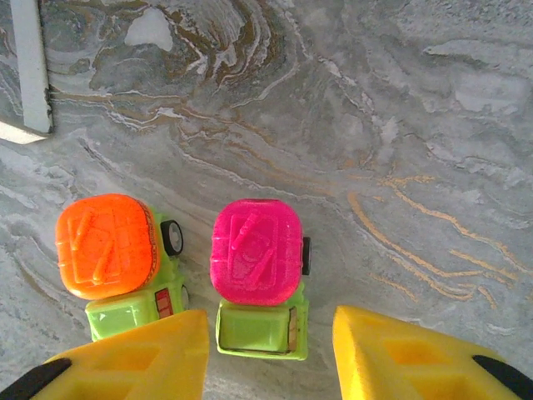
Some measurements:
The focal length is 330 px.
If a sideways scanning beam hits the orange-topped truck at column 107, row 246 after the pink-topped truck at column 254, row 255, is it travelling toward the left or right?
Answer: left
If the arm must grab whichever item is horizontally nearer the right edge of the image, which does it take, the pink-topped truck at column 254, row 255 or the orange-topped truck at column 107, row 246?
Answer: the pink-topped truck
